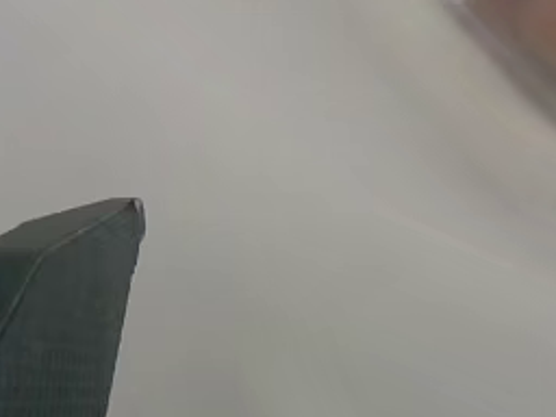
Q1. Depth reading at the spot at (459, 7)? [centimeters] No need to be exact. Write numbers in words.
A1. twenty-three centimetres

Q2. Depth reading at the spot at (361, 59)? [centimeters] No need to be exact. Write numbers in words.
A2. twenty-one centimetres

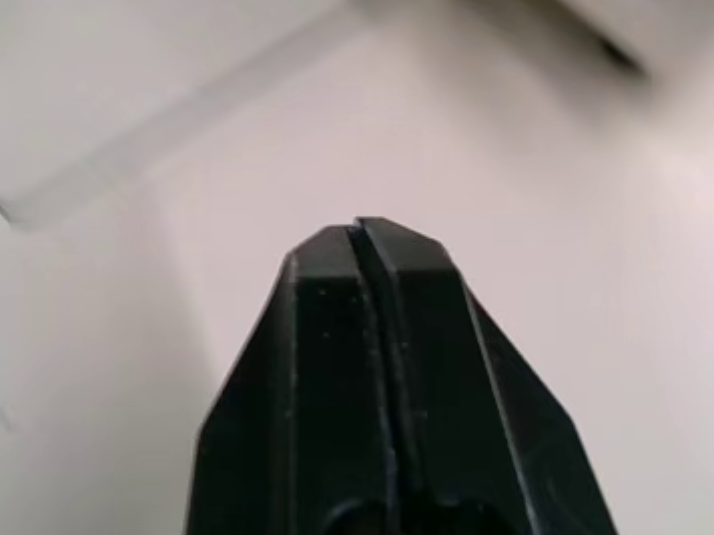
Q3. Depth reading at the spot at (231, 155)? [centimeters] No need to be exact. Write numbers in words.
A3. seventeen centimetres

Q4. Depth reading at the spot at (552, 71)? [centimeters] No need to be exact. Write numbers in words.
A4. twenty centimetres

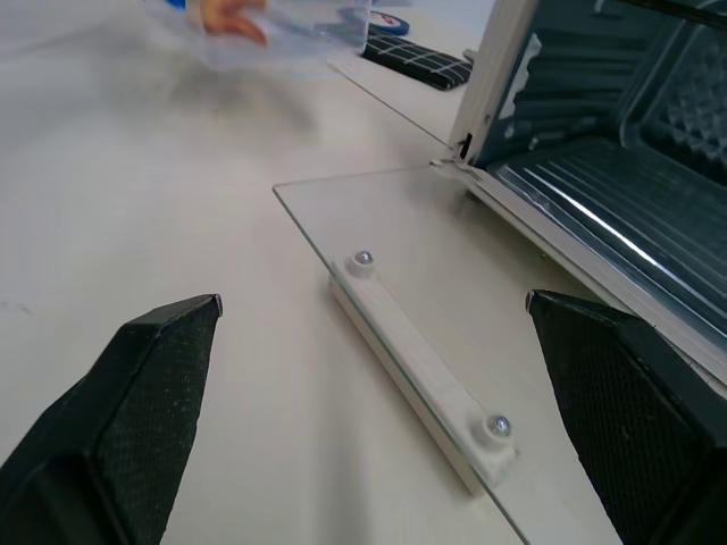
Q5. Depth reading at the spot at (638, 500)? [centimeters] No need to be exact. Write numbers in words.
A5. seven centimetres

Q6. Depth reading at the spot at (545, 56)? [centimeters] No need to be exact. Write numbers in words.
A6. twenty-nine centimetres

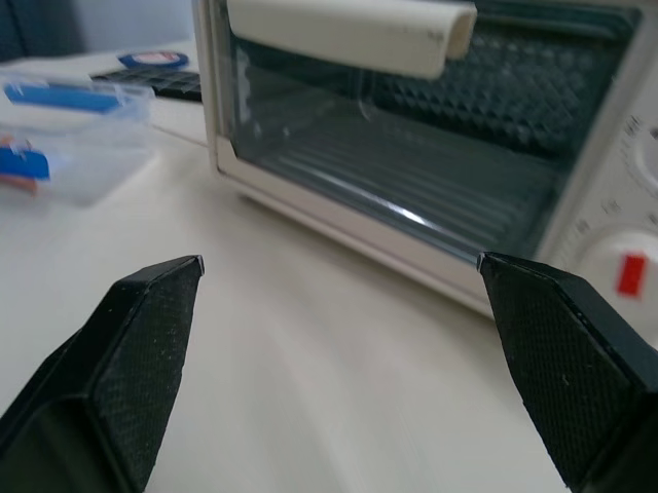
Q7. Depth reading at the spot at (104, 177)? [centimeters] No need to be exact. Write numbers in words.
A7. forty centimetres

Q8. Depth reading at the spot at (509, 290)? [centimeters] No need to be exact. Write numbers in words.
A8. nine centimetres

